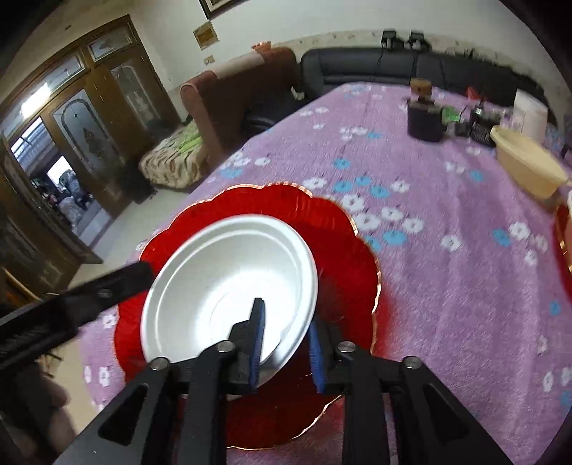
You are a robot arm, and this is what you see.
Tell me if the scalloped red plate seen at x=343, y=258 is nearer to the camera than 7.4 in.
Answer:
yes
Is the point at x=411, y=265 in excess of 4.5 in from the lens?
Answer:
yes
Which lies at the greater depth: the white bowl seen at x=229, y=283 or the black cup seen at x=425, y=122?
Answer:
the black cup
